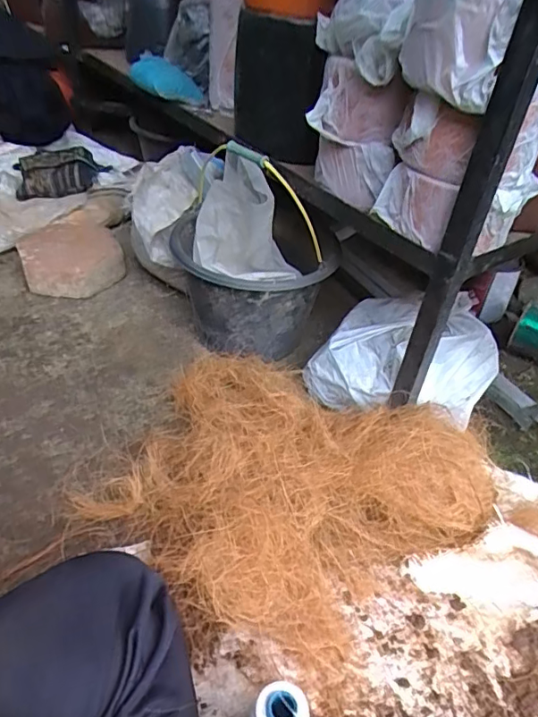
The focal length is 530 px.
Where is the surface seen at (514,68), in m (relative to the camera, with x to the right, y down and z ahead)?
(0.226, -0.267, 0.483)

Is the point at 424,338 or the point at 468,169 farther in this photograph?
the point at 424,338

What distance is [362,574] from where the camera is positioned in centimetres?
62.3

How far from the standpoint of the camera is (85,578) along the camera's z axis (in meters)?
0.46

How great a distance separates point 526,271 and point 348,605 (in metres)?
0.81

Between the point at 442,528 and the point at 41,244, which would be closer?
the point at 442,528

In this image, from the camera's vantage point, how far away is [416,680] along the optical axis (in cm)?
55.6

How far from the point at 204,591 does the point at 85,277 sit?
696 millimetres

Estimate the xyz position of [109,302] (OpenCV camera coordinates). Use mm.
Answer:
(-322, -113, 1061)

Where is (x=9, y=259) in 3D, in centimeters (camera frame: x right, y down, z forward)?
(-57.2, -21.8, 115.7)

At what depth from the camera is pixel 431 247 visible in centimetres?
62.3

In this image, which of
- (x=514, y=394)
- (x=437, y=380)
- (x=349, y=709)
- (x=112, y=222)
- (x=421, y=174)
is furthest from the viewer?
(x=112, y=222)

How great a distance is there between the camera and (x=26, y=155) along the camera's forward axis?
1373 mm

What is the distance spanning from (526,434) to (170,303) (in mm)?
697

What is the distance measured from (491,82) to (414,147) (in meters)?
0.11

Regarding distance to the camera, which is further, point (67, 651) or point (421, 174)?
point (421, 174)

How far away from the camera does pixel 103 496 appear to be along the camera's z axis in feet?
2.19

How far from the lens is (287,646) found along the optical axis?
552 mm

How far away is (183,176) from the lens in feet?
3.03

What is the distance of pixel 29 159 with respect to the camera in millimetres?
1307

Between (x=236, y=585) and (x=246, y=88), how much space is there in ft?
2.42

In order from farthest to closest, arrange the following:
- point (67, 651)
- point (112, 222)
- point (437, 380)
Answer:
point (112, 222), point (437, 380), point (67, 651)

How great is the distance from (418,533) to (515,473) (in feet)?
0.78
